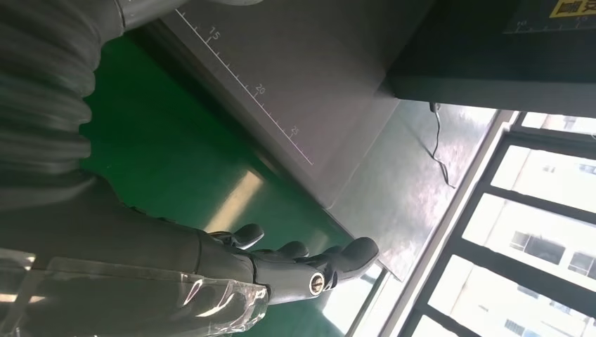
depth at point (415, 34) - 321 mm.
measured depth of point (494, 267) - 1867 mm.
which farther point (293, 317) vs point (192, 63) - Point (293, 317).
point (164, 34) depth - 170 mm.
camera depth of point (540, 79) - 228 mm.
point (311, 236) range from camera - 375 mm.
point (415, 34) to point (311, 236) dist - 259 mm.
